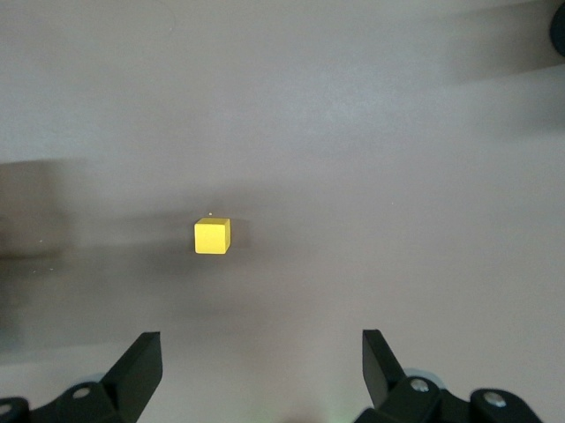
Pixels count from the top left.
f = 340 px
The point at (41,333) appears at a camera distance of 643 millimetres.
The camera sees the point at (128,191) at a depth of 584 millimetres.
The point at (449,266) has a depth from the camera of 595 millimetres.
The distance of the point at (108,149) from the point at (56,22) is about 207 millimetres.
The direct distance between the point at (85,155) and the point at (503,46) works out to 696 millimetres.
The distance from the camera to the point at (108,149) is 571 millimetres.
The estimated depth of the point at (56,22) from the camera is 533 millimetres.
